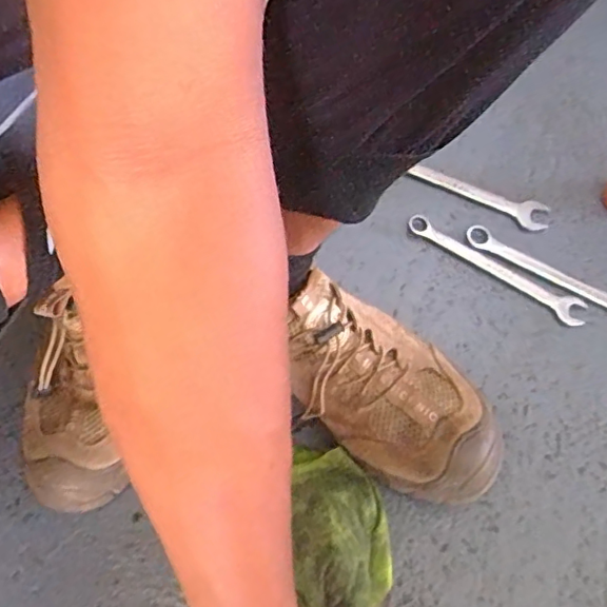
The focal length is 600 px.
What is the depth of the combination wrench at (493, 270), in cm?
55.7
